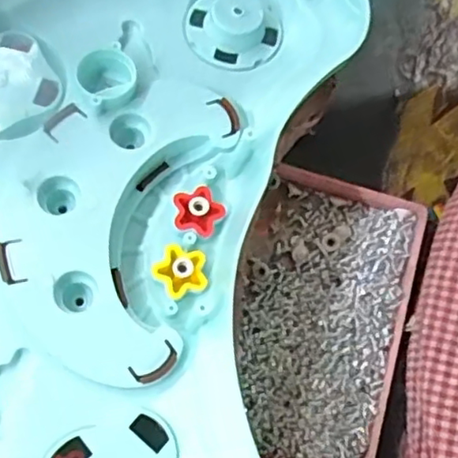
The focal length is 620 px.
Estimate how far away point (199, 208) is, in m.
0.309
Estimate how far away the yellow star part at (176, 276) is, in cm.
30.2
